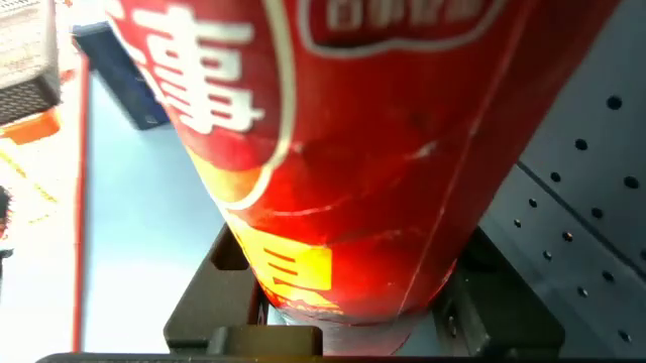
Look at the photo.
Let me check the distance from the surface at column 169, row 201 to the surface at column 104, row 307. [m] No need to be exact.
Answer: Estimated: 0.09 m.
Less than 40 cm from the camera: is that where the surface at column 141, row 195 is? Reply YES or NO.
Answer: YES
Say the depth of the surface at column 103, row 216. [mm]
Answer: 276 mm from the camera.
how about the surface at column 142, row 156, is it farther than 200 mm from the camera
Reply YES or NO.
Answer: YES
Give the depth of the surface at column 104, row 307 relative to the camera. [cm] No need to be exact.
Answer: Around 23 cm.
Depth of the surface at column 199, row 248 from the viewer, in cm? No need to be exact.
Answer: About 26 cm from the camera.
